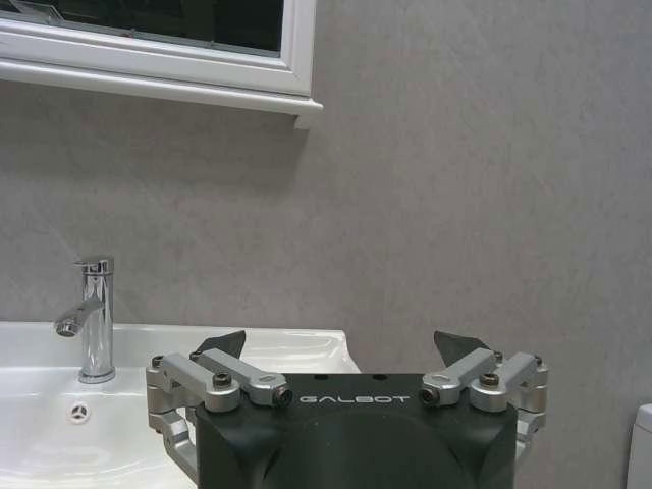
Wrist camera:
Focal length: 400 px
> Which of the spot at <617, 211> and the spot at <331, 35> is at the greater distance from the camera?
The spot at <617, 211>
> Which of the spot at <347, 48> and the spot at <97, 310> is at the greater distance from the camera?
The spot at <347, 48>
> Is the separation between the spot at <532, 53> and the camera under 190 cm?
Yes
> What's the distance between the spot at <331, 35> and the spot at <347, 48>? Round it.
Around 4 cm
> How far away from the viewer does the spot at <602, 362> sit? Round it.
Around 87 cm
> Find the depth of the spot at <623, 143>. Round it.
Around 85 cm
> Estimate the true distance between the spot at <623, 143> and the spot at <617, 211>. Round it.
Around 15 cm
